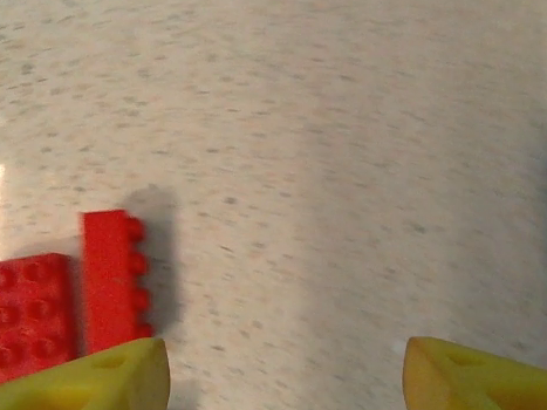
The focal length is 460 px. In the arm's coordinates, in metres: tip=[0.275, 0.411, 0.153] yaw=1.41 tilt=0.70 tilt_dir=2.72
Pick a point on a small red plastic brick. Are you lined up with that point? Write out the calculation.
Small red plastic brick: pixel (32, 335)
Spot straight below the gripper: (226, 319)
Gap right in the picture ≈ -0.083 m
Gap up in the picture ≈ -0.003 m
Picture right, in the arm's axes = (cos(yaw), sin(yaw)) = (cos(1.41), sin(1.41)) = (0.160, 0.987)
Picture up, in the arm's axes = (-sin(yaw), cos(yaw)) = (-0.987, 0.160)
Move = gap right × picture right + gap up × picture up = -0.083 × (0.160, 0.987) + (-0.003) × (-0.987, 0.160) = (-0.010, -0.082) m
Goal = tip + move = (0.275, 0.411) + (-0.010, -0.082) = (0.265, 0.329) m
Length of the move = √((-0.010)² + (-0.082)²) = 0.083 m
Lined up (within 0.02 m)? 0.083 ≥ 0.02, so no
